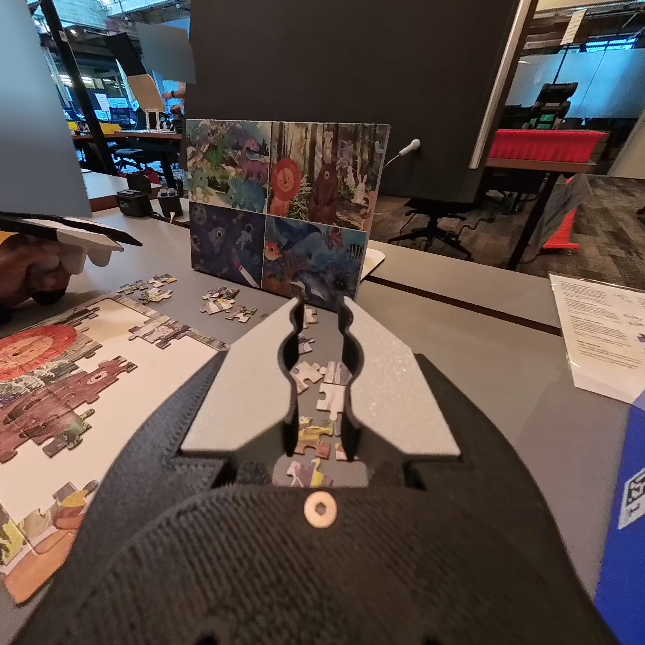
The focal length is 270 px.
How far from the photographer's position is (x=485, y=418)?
71 millimetres

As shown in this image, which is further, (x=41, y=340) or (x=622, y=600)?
(x=41, y=340)

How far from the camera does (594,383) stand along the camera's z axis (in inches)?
11.11

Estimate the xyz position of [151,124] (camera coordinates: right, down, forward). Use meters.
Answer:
(-1.518, -1.757, 2.400)

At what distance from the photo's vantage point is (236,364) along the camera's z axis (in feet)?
0.290

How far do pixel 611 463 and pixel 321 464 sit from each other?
23.3 cm

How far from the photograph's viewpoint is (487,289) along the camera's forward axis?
1.430 ft

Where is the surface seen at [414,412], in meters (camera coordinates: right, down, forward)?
(0.025, 0.024, 0.073)

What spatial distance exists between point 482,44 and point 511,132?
1.300 meters

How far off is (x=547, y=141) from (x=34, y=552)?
1763 millimetres

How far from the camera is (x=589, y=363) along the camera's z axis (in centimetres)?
30.5

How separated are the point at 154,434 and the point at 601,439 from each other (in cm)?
33.6

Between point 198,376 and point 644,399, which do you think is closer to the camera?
point 198,376

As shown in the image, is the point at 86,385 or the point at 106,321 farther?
the point at 106,321

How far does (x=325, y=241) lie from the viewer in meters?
0.356

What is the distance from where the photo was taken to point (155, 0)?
15.562 feet

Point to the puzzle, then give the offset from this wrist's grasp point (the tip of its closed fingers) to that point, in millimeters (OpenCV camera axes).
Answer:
(42, 391), offset (-275, 82, 113)

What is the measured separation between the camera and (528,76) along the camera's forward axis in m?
4.411
